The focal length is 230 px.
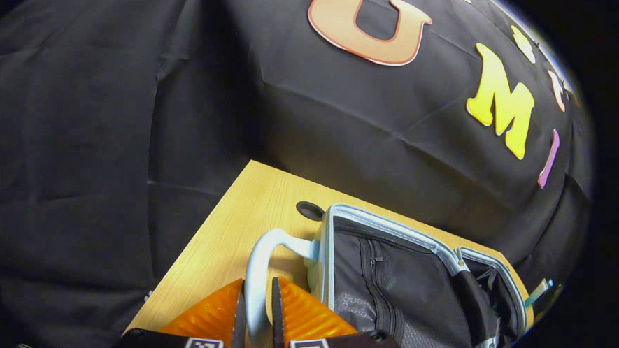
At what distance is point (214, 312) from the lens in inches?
3.31

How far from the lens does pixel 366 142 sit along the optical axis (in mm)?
502

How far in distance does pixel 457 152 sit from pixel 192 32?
709mm

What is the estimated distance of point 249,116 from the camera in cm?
46.2

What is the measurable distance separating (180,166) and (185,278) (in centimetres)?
36.8

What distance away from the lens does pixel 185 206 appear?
1.606 ft

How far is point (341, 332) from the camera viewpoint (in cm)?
7.5

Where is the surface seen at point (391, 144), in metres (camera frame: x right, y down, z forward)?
(0.197, -0.081, 0.507)

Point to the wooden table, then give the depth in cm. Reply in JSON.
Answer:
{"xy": [221, 242], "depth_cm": 23.3}

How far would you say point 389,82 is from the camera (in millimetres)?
456

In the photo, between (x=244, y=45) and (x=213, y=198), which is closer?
(x=244, y=45)

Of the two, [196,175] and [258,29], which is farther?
[196,175]

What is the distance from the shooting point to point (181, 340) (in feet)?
0.16

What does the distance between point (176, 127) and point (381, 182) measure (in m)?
0.50

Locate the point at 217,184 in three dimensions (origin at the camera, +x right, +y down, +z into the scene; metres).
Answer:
(-0.224, 0.027, 0.516)

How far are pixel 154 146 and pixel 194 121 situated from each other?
0.352 ft

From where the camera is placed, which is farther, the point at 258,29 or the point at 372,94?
the point at 372,94

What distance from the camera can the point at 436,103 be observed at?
0.47 metres
